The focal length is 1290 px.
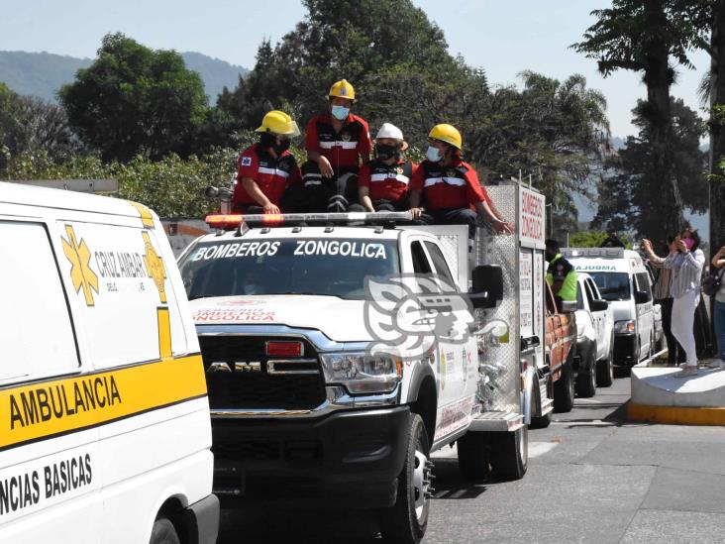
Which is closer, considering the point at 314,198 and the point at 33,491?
the point at 33,491

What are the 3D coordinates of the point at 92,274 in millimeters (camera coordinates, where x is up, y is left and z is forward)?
(-12, 1082, 5184)

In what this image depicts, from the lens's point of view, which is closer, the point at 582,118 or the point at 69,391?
the point at 69,391

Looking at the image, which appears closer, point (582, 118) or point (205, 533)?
point (205, 533)

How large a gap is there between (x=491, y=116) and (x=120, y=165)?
22109mm

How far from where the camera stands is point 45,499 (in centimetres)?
448

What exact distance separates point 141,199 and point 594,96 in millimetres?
19200

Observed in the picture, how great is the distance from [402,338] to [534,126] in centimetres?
4191

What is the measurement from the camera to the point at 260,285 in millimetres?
8914

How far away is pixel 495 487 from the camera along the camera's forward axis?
10.6 m

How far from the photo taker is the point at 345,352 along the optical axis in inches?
299

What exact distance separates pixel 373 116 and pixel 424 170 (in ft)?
128

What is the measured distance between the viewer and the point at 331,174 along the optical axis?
37.6ft

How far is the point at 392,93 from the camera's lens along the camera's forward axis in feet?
162

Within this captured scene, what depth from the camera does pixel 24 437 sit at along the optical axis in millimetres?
4363

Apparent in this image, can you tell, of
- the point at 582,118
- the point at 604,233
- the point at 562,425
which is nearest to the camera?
the point at 562,425

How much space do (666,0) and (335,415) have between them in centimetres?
2154

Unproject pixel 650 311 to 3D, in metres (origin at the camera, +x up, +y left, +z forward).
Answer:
(-0.78, -5.64, 25.33)

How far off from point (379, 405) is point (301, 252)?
182 cm

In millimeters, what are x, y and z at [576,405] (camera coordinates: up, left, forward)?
(-1823, -2923, 17625)

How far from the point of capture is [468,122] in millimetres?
47250

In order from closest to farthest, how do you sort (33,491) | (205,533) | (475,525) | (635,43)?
1. (33,491)
2. (205,533)
3. (475,525)
4. (635,43)

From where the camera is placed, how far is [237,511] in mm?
9812
